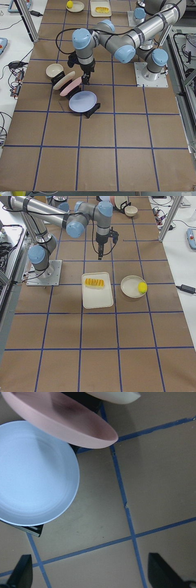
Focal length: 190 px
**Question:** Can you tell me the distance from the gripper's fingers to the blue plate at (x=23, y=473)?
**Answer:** Around 0.279 m to the blue plate at (x=23, y=473).

